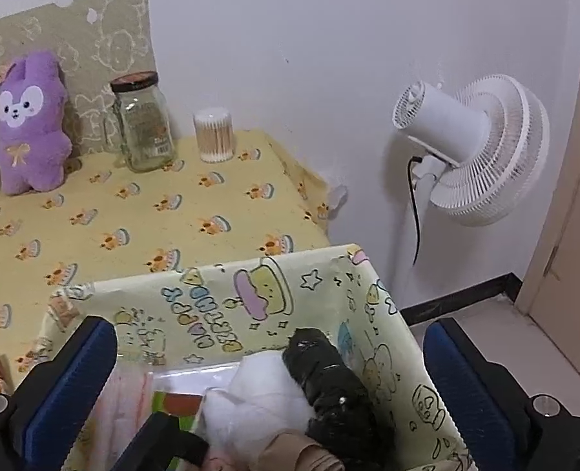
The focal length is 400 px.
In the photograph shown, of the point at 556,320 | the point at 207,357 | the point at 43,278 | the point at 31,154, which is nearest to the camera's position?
the point at 207,357

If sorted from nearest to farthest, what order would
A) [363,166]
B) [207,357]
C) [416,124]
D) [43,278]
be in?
[207,357] < [43,278] < [416,124] < [363,166]

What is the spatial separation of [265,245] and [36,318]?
0.812 ft

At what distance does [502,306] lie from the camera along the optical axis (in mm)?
1275

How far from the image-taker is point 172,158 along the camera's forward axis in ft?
1.92

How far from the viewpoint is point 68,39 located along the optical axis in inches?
20.40

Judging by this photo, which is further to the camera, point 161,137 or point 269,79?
point 269,79

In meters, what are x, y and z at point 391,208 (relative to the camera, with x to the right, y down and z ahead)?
(0.237, -0.062, 0.905)

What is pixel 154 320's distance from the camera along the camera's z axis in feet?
0.77

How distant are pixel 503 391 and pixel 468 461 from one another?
0.08 metres

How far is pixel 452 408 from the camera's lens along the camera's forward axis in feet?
0.31

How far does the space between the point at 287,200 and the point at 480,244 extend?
83.6 centimetres

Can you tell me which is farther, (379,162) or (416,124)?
(379,162)

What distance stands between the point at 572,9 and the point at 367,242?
844mm

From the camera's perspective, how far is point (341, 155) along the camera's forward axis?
79.0cm

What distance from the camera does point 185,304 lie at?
235mm

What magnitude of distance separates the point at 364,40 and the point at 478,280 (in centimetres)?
88.4

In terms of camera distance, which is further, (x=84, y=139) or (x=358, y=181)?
(x=358, y=181)

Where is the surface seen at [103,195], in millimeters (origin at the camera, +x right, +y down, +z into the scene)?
(-261, -54, 513)

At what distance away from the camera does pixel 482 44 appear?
724mm

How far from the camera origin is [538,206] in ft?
3.43

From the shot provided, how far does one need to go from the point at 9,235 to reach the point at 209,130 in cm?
32.4

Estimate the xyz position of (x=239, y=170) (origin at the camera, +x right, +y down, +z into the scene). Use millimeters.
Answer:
(-71, -92, 556)
